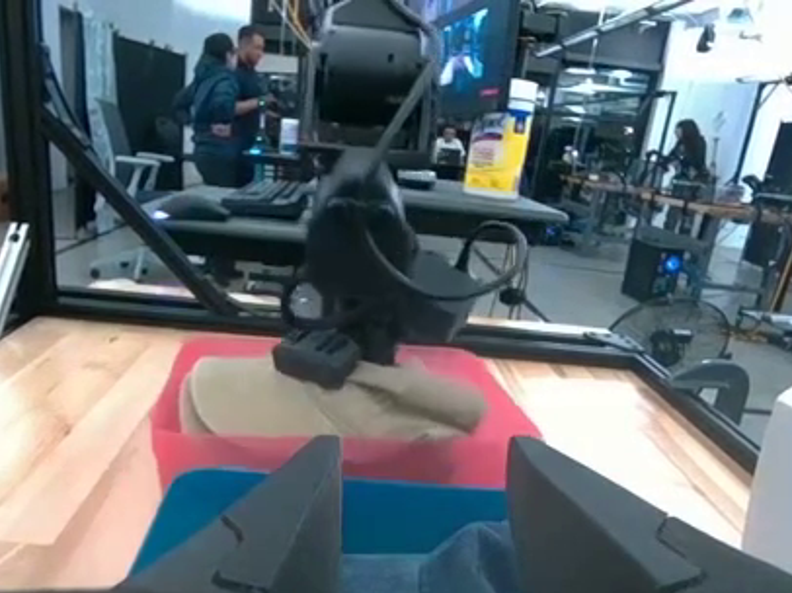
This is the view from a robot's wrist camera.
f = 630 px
> Which way should I jog the tool to line it up with the tan hat, left or right?
left
> What distance along the pointing axis separates the jaws from the tan hat (inches)? Digits only.
11.4
